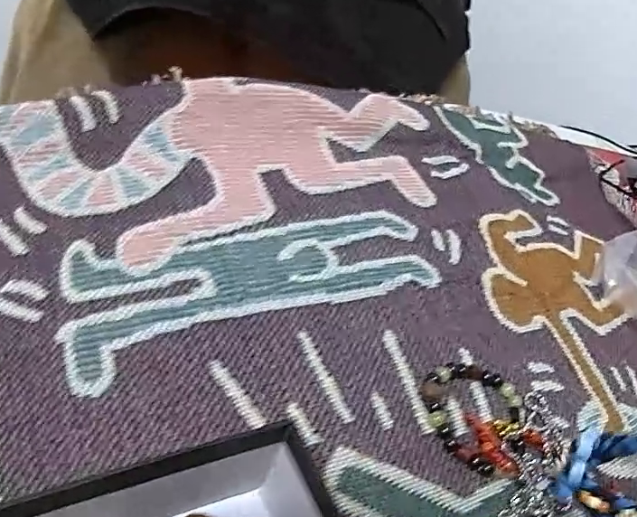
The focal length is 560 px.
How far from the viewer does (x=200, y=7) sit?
486mm

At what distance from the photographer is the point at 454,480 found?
0.801 feet

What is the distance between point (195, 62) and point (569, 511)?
544 mm

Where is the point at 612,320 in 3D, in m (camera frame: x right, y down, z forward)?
(0.221, 0.035, 0.378)

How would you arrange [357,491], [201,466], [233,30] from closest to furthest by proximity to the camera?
[201,466] → [357,491] → [233,30]

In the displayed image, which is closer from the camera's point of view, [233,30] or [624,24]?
[233,30]

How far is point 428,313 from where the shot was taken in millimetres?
320

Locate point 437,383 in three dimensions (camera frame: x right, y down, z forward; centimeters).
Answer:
(6.3, 6.4, 28.1)

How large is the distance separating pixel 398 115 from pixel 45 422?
35.7 cm

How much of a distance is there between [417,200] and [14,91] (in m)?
0.394

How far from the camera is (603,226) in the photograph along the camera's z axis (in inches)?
18.77

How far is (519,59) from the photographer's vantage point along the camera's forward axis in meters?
1.116

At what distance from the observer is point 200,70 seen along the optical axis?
0.590m

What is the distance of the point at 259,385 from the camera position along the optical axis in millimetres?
252

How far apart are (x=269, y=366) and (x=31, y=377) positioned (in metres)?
0.113

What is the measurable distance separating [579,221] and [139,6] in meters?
0.430

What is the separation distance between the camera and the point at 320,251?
329 millimetres

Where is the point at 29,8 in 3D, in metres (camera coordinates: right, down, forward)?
(-0.277, -0.270, 0.468)

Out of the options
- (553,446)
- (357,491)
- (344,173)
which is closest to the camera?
(357,491)

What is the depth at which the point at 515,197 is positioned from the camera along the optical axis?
45.2cm

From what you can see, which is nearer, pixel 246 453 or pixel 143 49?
pixel 246 453

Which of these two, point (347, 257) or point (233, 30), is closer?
point (347, 257)

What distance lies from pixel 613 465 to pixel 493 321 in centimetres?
11.5
